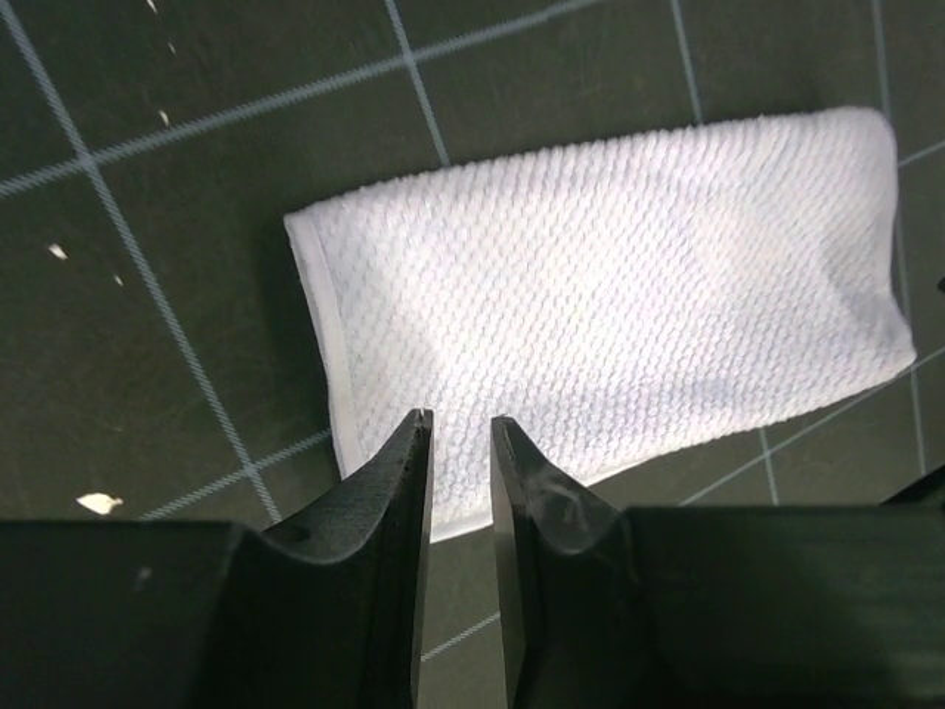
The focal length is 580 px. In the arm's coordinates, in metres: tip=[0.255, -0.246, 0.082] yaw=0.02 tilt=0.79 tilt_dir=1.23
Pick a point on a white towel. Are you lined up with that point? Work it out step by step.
White towel: pixel (654, 294)
Where the gripper would land if lowered vertically: (414, 392)
Offset right in the image ≈ 0.097 m
Offset up in the image ≈ 0.030 m
Image right, in the arm's axes = (cos(yaw), sin(yaw)) = (cos(0.02), sin(0.02)) = (1.000, 0.020)
Image up, in the arm's axes = (-sin(yaw), cos(yaw)) = (-0.020, 1.000)
Move = offset right × image right + offset up × image up = 0.097 × (1.000, 0.020) + 0.030 × (-0.020, 1.000) = (0.096, 0.032) m
Goal = tip + move = (0.255, -0.246) + (0.096, 0.032) = (0.351, -0.214) m
Length of the move = √(0.096² + 0.032²) = 0.101 m
Lined up (within 0.02 m)? 0.101 ≥ 0.02, so no
